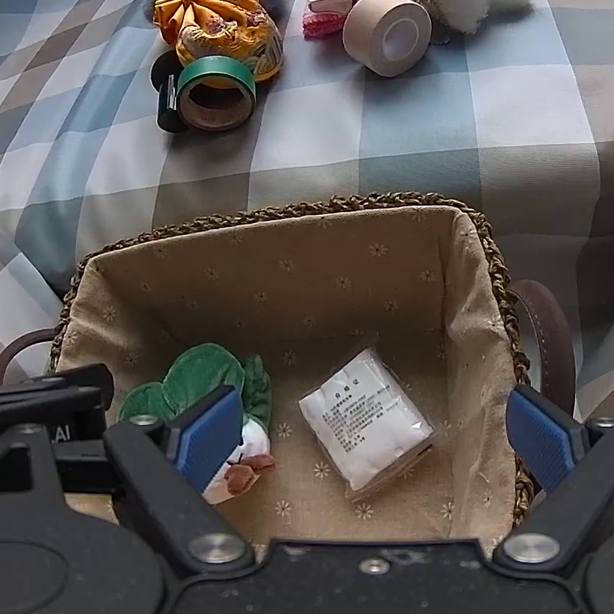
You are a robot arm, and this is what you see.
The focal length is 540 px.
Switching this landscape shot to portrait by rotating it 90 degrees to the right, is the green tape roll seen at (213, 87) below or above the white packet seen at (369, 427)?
above

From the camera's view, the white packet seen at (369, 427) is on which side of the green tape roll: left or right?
right

